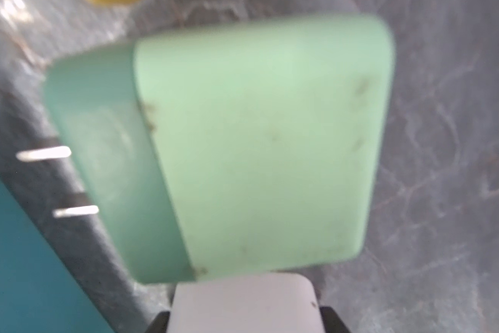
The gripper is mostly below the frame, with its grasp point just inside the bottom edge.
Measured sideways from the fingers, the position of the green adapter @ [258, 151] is 0.3 cm right.
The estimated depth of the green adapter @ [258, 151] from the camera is 3.6 cm.
